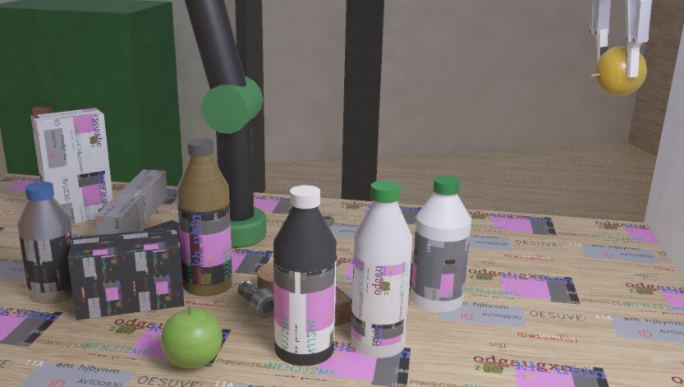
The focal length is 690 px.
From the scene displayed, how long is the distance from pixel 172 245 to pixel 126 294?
77 millimetres

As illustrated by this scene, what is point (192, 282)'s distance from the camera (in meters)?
0.84

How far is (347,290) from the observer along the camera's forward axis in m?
0.87

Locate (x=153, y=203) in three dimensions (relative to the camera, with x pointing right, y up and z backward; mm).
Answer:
(-296, -15, -1081)

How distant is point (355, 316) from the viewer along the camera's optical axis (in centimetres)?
73.8

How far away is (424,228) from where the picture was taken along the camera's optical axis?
800 mm

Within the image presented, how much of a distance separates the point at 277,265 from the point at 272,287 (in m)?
0.15

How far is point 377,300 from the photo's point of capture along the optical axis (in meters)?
0.71

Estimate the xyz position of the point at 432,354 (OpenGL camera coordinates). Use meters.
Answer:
(0.098, -0.175, -0.745)

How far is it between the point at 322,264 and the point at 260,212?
34.3 centimetres

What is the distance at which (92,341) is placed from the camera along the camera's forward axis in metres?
0.75

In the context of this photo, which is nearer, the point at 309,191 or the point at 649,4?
the point at 309,191

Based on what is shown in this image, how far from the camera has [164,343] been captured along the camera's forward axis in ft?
2.27

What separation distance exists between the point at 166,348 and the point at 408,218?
19.78 inches

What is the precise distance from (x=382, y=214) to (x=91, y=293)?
352 millimetres

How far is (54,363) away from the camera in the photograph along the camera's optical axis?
28.13 inches

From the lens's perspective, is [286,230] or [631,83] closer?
[286,230]

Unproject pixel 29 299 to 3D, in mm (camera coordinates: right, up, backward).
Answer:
(-379, -128, -832)

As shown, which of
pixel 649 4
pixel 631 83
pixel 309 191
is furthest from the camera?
pixel 631 83

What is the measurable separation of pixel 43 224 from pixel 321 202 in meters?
0.47

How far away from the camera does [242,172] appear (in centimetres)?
95.2

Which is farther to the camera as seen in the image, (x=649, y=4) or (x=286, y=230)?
(x=649, y=4)

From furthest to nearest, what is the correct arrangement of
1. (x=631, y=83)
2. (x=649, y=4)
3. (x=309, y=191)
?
(x=631, y=83), (x=649, y=4), (x=309, y=191)
